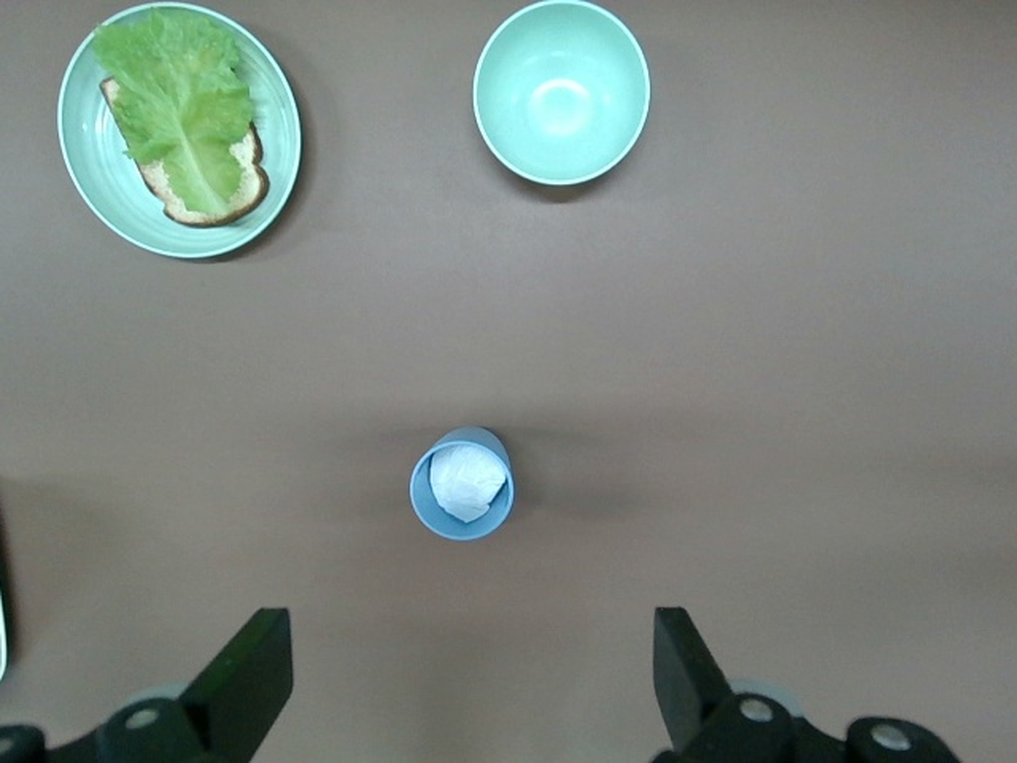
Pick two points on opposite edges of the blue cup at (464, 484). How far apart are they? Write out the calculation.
Real size ≈ 8.5 cm
Opposite edges: (410, 484), (512, 484)
Size in pixels = 512 − 410 = 102 px
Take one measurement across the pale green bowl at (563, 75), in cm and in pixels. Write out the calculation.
Real size ≈ 13.6 cm
Opposite edges: (474, 92), (649, 92)
Size in pixels = 649 − 474 = 175 px
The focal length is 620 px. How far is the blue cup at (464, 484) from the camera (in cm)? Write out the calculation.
Distance from the camera = focal length × real size / size in pixels = 620 × 8.5 / 102 = 51.7 cm
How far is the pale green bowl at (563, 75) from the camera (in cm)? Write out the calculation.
Distance from the camera = focal length × real size / size in pixels = 620 × 13.6 / 175 = 48.2 cm
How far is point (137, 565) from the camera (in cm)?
59.2
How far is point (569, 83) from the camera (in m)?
0.504
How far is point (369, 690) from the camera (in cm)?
61.4
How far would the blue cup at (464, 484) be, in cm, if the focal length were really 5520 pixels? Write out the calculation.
Distance from the camera = focal length × real size / size in pixels = 5520 × 8.5 / 102 = 460.0 cm
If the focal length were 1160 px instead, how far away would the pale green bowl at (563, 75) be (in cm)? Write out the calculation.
Distance from the camera = focal length × real size / size in pixels = 1160 × 13.6 / 175 = 90.1 cm
